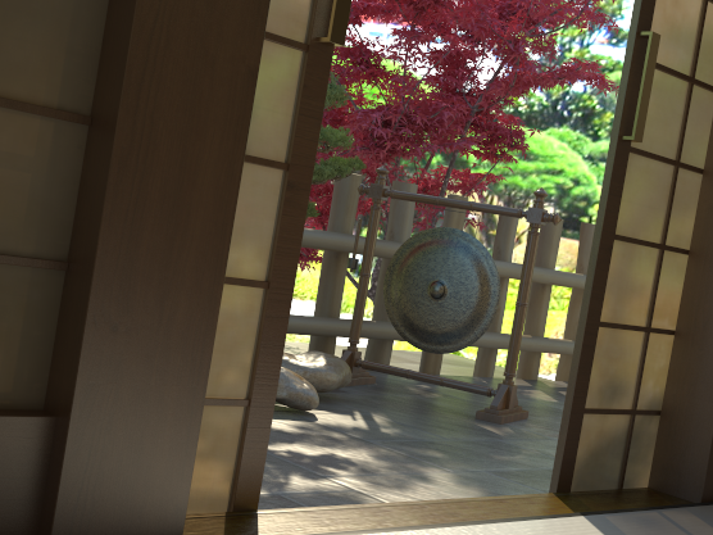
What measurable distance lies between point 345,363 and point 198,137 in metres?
2.97

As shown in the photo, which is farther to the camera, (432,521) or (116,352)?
(432,521)

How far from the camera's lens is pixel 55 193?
195 cm

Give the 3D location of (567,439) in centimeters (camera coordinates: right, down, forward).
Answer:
(59, 48, 313)

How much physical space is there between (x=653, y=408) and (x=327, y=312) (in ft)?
8.95

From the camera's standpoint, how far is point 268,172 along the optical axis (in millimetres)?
2366

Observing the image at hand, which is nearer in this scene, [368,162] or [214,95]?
[214,95]

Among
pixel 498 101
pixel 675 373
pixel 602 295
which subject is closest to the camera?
pixel 602 295

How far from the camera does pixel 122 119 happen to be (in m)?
1.91

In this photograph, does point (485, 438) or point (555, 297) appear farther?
point (555, 297)

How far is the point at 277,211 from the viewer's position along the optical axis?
2394 millimetres

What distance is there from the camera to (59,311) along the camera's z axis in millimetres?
1984

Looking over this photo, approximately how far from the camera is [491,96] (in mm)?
7158

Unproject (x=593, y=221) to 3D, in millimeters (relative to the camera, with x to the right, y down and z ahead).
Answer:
(2175, -425, 10335)

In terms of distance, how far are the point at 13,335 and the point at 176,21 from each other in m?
0.59

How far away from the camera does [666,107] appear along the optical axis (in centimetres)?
324

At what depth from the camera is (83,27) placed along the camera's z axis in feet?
6.39

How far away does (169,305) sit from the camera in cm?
202

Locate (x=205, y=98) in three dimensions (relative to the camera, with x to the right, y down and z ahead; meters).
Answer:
(-0.26, -0.29, 2.01)

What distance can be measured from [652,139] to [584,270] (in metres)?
4.13

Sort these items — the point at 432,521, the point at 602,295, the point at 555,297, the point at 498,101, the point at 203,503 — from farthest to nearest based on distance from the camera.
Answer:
the point at 555,297, the point at 498,101, the point at 602,295, the point at 432,521, the point at 203,503

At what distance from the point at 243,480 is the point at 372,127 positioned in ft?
14.3

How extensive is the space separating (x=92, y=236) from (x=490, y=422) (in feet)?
10.7
